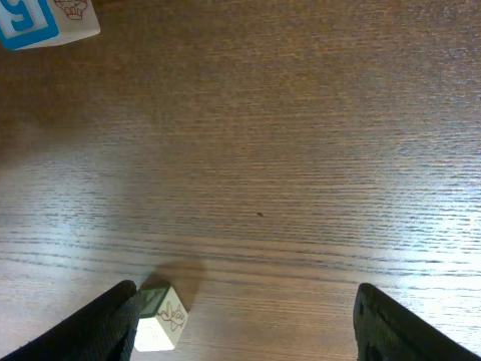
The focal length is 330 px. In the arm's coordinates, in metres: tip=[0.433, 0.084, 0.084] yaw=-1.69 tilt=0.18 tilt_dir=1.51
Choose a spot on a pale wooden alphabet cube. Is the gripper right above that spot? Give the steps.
Pale wooden alphabet cube: pixel (34, 23)
Going straight down, the gripper lands at: (275, 173)
Error right in the picture: about -0.097 m
Error up in the picture: about 0.073 m
Picture right, in the arm's axes = (cos(yaw), sin(yaw)) = (cos(-1.69), sin(-1.69)) = (-0.119, -0.993)
Picture up, in the arm's axes = (-sin(yaw), cos(yaw)) = (0.993, -0.119)
Move = error right * picture right + error up * picture up = -0.097 * (-0.119, -0.993) + 0.073 * (0.993, -0.119) = (0.084, 0.088) m
Target = tip + move = (0.433, 0.084) + (0.084, 0.088) = (0.517, 0.172) m
Distance to move = sqrt(0.084^2 + 0.088^2) = 0.122 m
Lined up (within 0.02 m)? 0.122 >= 0.02, so no
